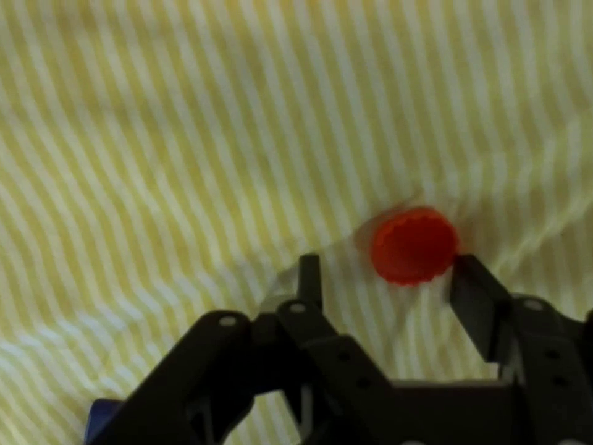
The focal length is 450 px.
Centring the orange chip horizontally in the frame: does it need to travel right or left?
left
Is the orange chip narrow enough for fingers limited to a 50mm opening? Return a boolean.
true
